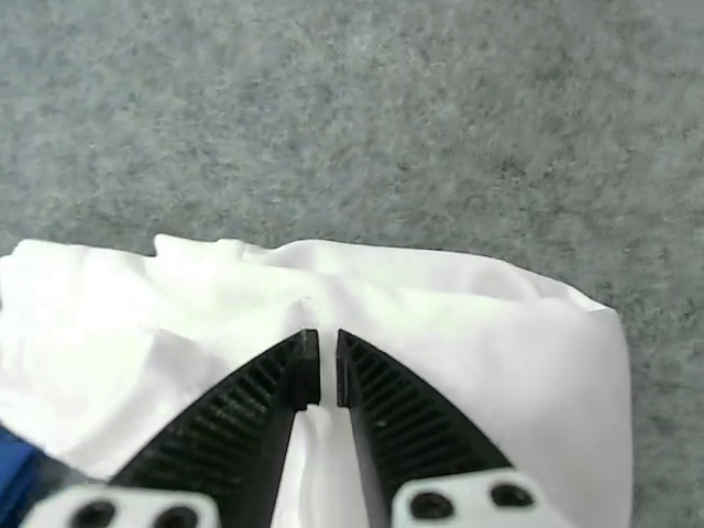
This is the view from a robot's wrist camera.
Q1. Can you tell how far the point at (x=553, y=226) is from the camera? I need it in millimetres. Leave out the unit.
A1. 165

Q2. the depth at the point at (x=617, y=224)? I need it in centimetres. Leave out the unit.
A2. 16.6

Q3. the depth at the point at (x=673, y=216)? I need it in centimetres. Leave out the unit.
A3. 16.7

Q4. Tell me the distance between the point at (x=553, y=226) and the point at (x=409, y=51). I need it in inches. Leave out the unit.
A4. 2.9

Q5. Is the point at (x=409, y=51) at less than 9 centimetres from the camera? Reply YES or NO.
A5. NO.

